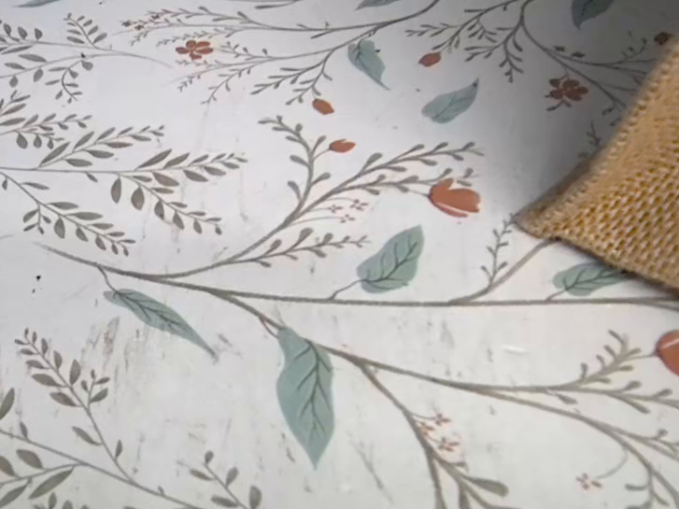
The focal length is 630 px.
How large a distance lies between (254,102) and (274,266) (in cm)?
8.5

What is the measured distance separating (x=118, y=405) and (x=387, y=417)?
0.07 meters

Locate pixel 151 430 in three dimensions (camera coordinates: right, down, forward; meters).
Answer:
(-0.049, 0.044, 0.158)

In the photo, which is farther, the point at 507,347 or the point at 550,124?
the point at 550,124

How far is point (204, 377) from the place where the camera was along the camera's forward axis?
0.17 meters

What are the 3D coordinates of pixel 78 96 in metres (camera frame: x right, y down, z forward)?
(-0.109, -0.064, 0.254)

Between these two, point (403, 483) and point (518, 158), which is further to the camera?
point (518, 158)

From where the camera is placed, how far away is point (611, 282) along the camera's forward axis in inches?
8.56

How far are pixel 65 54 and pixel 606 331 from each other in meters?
0.23

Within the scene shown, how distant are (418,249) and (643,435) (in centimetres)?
7.3

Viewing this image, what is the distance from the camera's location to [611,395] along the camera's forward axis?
0.623ft

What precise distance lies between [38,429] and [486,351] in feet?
0.41

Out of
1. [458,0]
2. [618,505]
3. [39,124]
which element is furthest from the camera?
[458,0]

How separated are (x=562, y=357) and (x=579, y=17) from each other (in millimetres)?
174

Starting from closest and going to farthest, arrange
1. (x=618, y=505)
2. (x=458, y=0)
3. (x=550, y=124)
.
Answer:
(x=618, y=505)
(x=550, y=124)
(x=458, y=0)

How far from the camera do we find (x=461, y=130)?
0.26 meters

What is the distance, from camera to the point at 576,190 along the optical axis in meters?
0.22

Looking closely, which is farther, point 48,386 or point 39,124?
point 39,124

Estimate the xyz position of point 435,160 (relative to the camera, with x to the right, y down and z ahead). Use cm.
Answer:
(2.9, -2.9, 24.8)

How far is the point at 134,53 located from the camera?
27.9 centimetres

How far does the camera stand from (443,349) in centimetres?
19.2

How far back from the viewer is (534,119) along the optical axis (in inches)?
10.59

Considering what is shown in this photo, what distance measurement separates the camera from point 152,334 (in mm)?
179
